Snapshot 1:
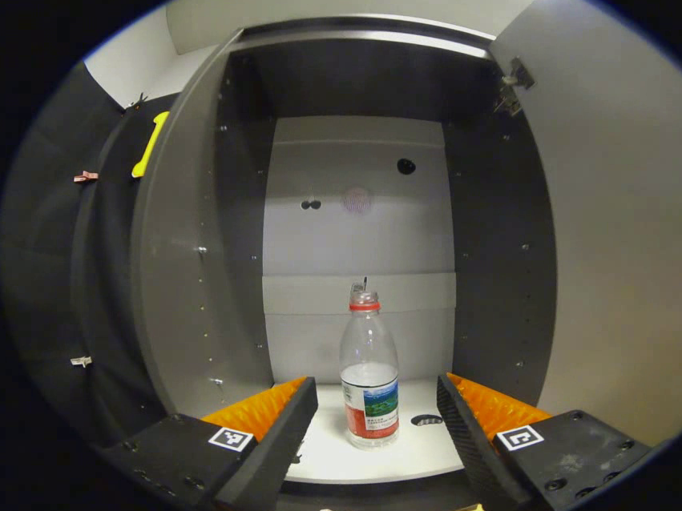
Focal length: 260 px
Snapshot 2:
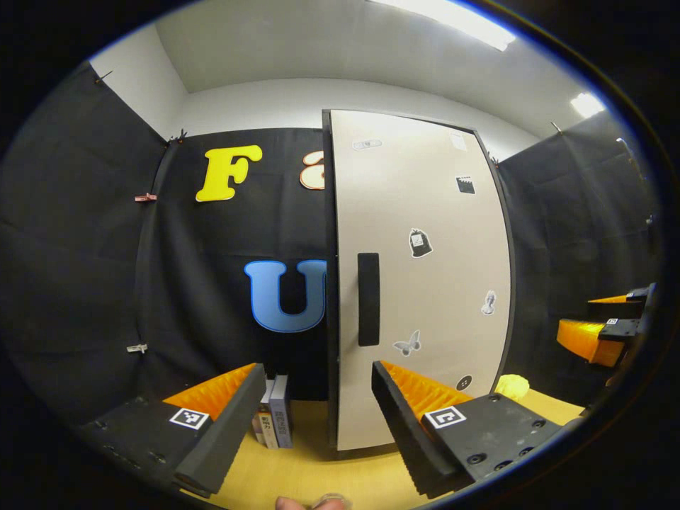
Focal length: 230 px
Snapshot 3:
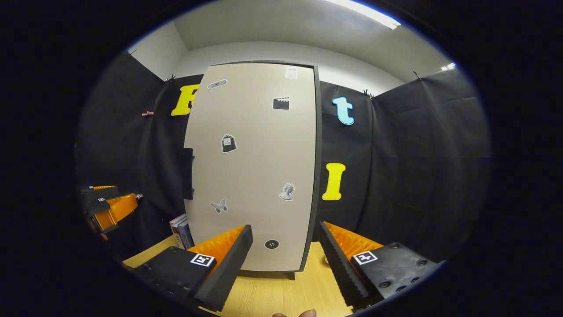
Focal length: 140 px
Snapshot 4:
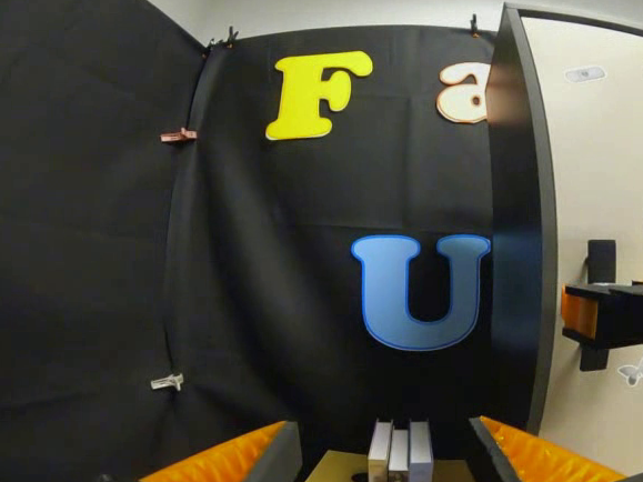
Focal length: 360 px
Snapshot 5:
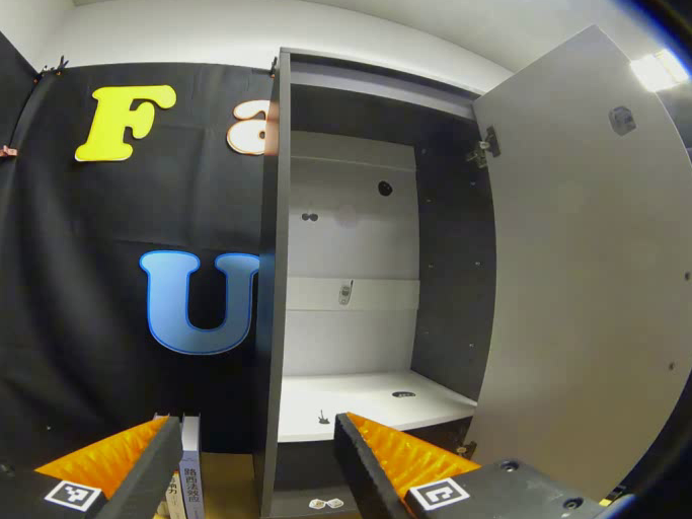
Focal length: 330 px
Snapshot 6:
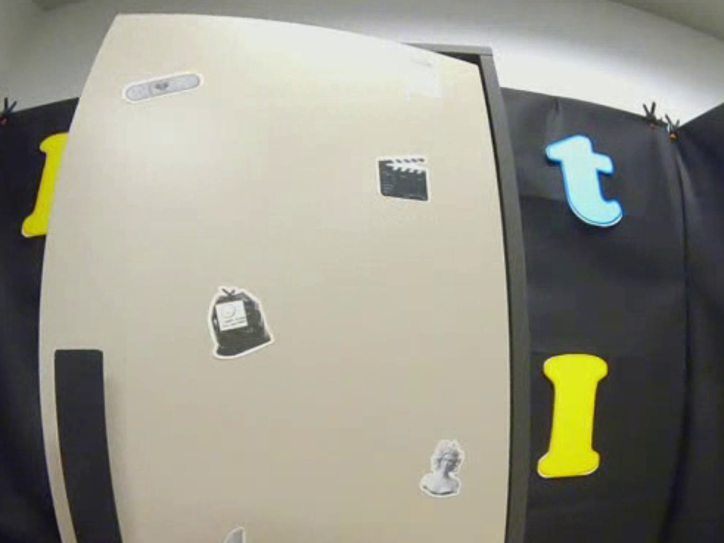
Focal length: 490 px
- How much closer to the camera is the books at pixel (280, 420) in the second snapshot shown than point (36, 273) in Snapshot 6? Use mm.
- 396mm
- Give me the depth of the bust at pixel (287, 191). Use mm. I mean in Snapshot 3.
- around 301mm
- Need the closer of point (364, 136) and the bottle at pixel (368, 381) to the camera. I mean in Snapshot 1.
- the bottle at pixel (368, 381)
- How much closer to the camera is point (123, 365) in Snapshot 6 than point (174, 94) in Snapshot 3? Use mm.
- 403mm
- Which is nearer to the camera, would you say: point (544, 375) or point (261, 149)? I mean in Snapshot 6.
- point (261, 149)
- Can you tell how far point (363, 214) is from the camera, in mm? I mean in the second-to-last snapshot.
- around 695mm
